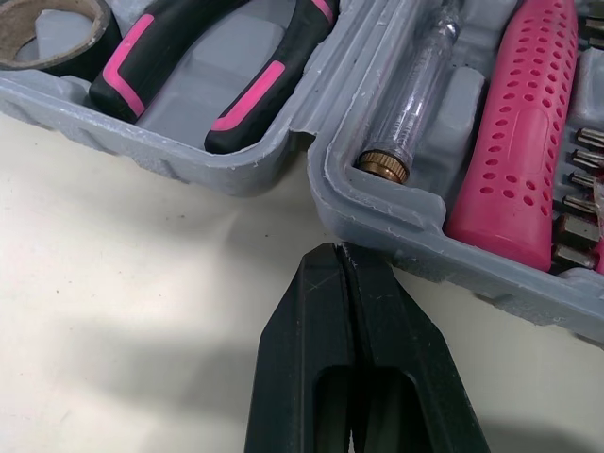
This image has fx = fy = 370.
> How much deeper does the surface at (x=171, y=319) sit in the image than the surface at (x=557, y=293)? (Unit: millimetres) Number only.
25
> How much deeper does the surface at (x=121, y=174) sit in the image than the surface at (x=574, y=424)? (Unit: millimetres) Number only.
24
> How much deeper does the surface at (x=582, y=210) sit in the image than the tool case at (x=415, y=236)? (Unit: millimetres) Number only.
20
